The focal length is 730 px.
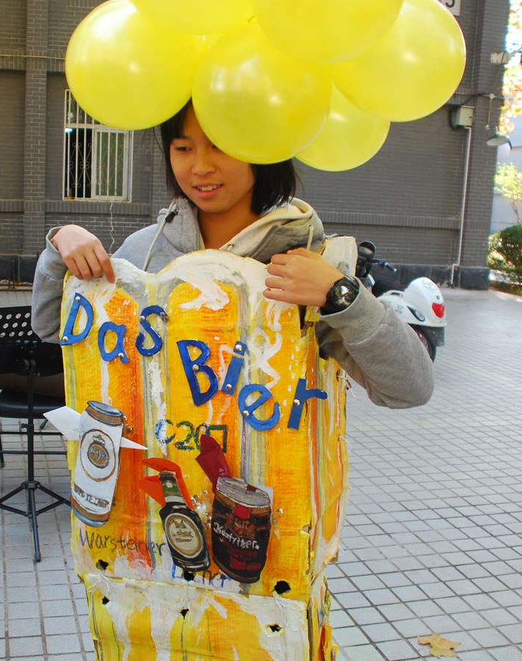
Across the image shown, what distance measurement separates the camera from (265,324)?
4.66 feet

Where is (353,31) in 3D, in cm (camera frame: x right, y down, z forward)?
(15, -49, 121)

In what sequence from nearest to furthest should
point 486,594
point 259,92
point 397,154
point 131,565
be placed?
point 259,92
point 131,565
point 486,594
point 397,154

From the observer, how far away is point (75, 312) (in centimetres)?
152

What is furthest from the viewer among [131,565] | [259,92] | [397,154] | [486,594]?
[397,154]

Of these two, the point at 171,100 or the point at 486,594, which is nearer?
the point at 171,100

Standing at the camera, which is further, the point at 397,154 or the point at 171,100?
the point at 397,154

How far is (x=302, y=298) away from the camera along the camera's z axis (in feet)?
4.37

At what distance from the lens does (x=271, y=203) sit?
157 centimetres

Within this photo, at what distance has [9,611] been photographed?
294 cm

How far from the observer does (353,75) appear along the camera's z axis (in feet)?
4.56

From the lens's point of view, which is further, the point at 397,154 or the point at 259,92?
the point at 397,154

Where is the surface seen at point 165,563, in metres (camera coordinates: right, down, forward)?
(-0.20, 0.49, 1.53)

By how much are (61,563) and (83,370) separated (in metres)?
2.12

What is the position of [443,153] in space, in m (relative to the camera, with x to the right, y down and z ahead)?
(3.31, -3.20, 13.30)

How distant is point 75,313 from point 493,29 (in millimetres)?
13418

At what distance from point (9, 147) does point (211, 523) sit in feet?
35.9

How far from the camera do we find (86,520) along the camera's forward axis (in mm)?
1537

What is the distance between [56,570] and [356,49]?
2.77 metres

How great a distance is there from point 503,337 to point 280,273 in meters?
8.75

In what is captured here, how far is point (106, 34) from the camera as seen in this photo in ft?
4.58

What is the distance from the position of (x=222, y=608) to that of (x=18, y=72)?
36.5 ft

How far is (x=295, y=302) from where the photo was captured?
4.41 ft
